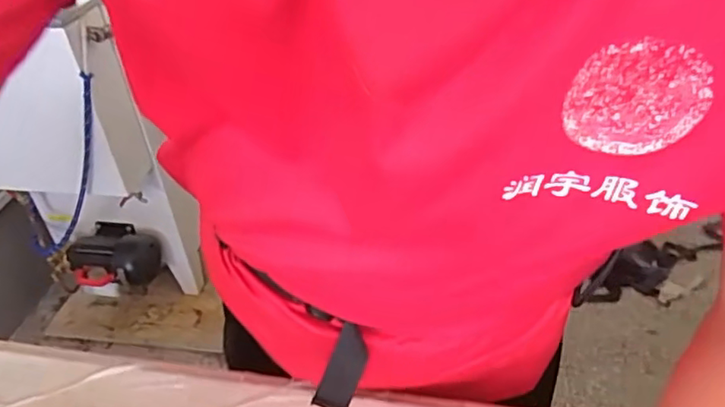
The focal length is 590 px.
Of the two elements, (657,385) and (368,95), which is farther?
(657,385)

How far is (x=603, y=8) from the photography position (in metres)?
0.185

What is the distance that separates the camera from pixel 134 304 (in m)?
1.791

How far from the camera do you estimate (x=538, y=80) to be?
0.200 metres

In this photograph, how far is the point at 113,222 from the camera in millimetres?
1630

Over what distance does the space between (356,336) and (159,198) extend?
1249 millimetres

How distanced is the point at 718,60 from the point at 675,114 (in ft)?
0.077

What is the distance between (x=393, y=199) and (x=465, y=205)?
3.0cm

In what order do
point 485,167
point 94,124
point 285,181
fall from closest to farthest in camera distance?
1. point 485,167
2. point 285,181
3. point 94,124

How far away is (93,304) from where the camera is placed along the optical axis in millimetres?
1797

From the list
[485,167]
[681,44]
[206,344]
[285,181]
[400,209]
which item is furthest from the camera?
[206,344]

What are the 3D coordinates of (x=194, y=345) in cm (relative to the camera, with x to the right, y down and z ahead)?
(-47.1, 39.8, 163.7)

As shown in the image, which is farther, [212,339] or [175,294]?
[175,294]

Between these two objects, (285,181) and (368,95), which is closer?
(368,95)

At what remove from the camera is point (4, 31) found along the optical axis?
0.238 meters

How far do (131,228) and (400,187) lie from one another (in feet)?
5.035

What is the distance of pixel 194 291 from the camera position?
1.760 meters

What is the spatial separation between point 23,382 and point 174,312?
1259mm

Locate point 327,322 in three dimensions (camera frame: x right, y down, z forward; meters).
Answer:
(-0.024, 0.081, 0.401)

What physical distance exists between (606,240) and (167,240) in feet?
4.962

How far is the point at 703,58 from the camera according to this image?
193 mm

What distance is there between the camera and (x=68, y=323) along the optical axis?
1754 mm

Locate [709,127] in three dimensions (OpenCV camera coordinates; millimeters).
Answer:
(124, -27, 210)
